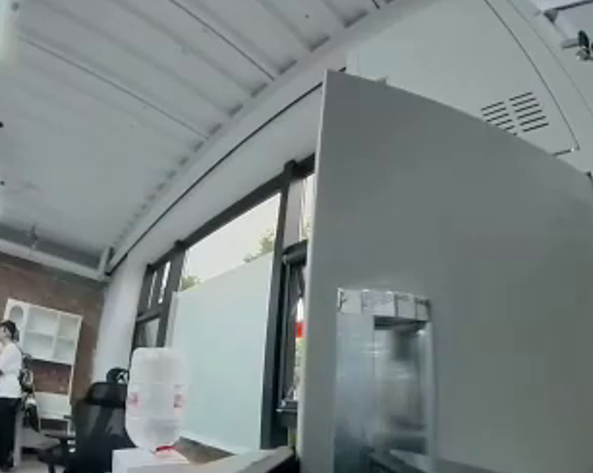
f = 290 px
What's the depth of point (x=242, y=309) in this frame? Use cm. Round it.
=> roughly 193 cm
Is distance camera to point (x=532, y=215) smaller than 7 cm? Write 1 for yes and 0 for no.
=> 0
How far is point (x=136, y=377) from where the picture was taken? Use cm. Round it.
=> roughly 114 cm
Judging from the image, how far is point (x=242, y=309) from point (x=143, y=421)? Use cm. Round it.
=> roughly 99 cm
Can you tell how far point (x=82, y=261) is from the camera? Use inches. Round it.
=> roughly 160 in
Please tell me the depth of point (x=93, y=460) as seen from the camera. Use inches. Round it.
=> roughly 54 in
